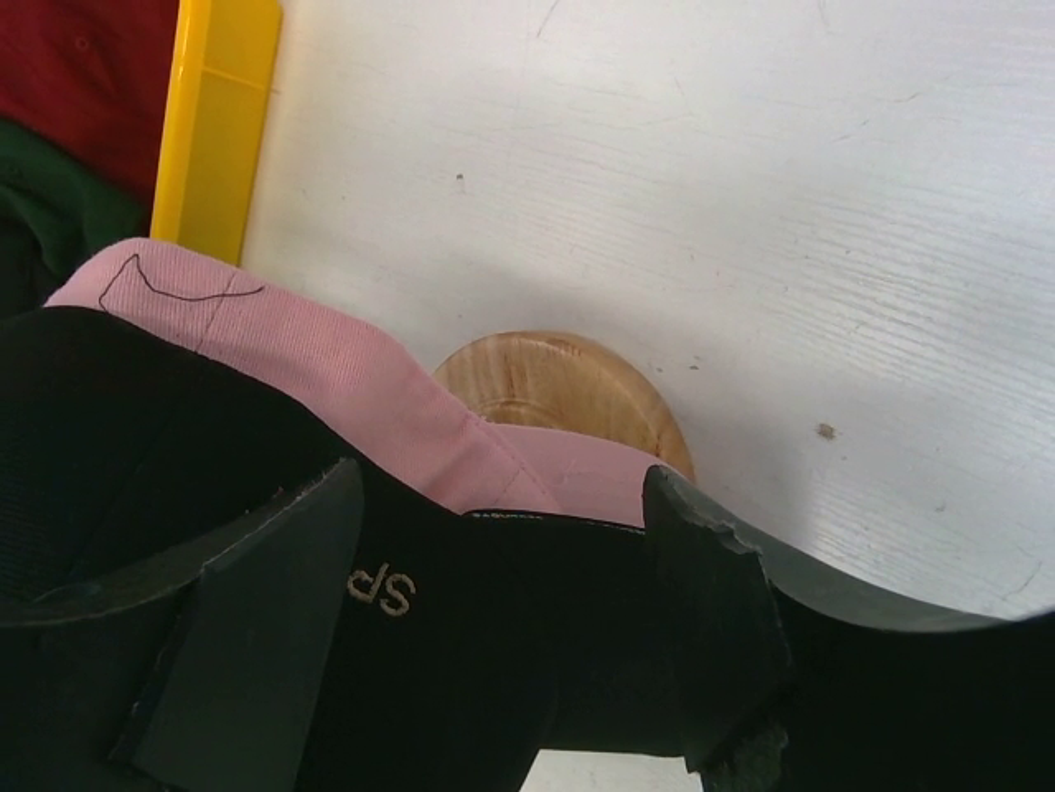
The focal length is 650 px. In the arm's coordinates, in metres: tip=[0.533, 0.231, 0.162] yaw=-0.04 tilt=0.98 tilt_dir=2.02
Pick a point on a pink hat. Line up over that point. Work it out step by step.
Pink hat: at (353, 375)
Where the gripper would land: (709, 430)
Gap right in the image ≈ -0.043 m
Gap up in the image ≈ 0.022 m
Image right, in the arm's axes = (cos(yaw), sin(yaw)) = (cos(-0.04), sin(-0.04)) = (0.999, -0.040)
Image up, in the arm's axes = (-sin(yaw), cos(yaw)) = (0.040, 0.999)
Move = gap right × image right + gap up × image up = -0.043 × (0.999, -0.040) + 0.022 × (0.040, 0.999) = (-0.042, 0.024) m
Target = tip + move = (0.533, 0.231) + (-0.042, 0.024) = (0.491, 0.255) m
Distance to move = √((-0.042)² + 0.024²) = 0.048 m
Lined up to begin with (within 0.02 m)? 0.048 ≥ 0.02, so no
